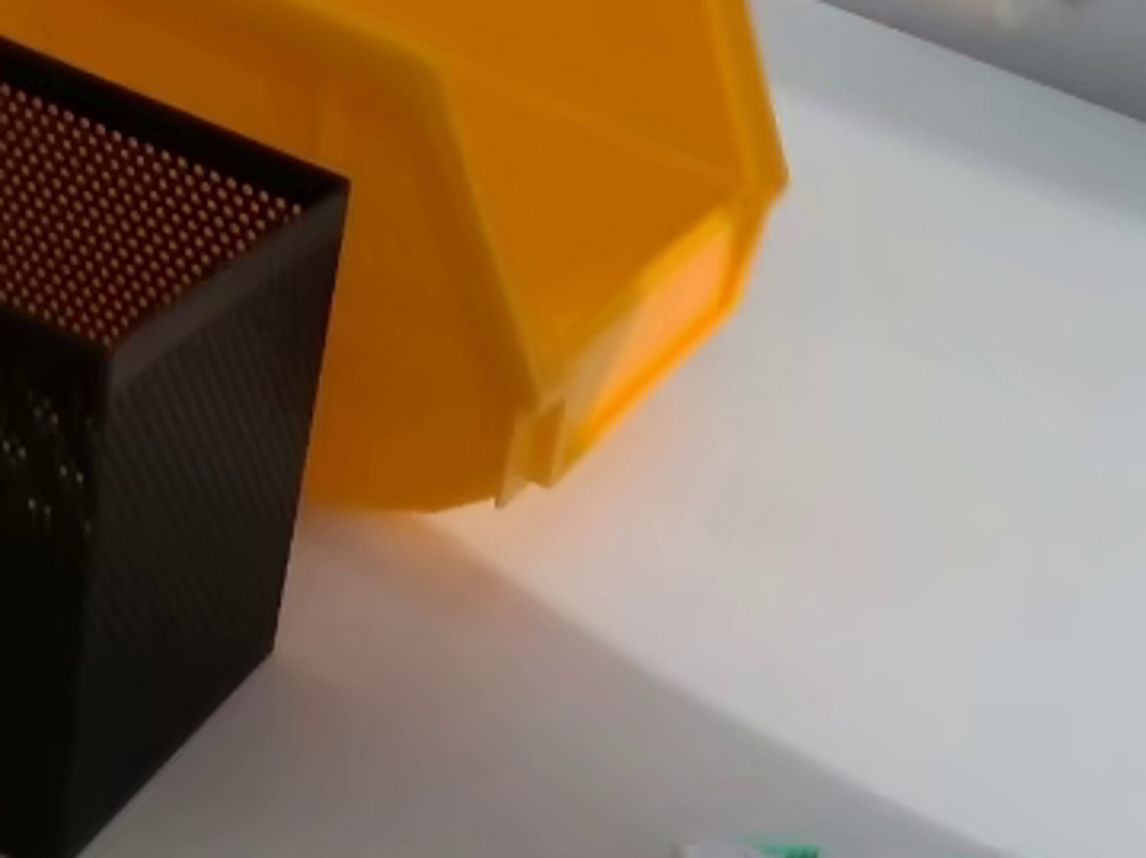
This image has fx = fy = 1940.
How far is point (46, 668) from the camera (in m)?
0.314
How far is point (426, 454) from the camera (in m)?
0.413
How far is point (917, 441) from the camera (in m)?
0.539
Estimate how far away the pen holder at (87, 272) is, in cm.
34.4
